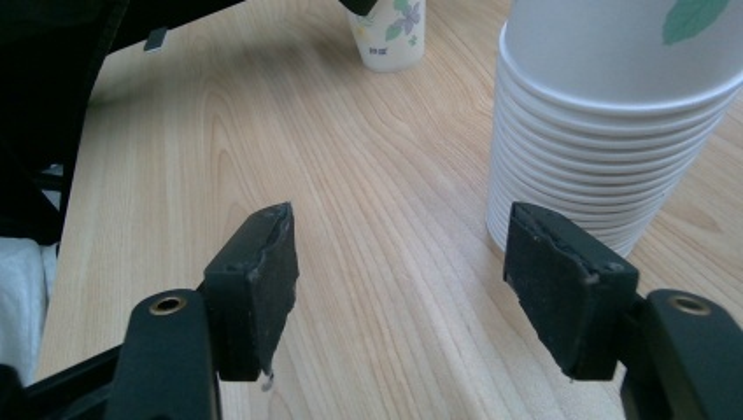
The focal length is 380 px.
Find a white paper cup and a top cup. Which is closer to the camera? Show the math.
White paper cup: pixel (388, 30), depth ≈ 27.9 cm
Top cup: pixel (621, 56), depth ≈ 9.7 cm
Comparison: 9.7 < 27.9
Closer: top cup
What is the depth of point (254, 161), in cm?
27.6
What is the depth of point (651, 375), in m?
0.061
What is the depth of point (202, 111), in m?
0.330
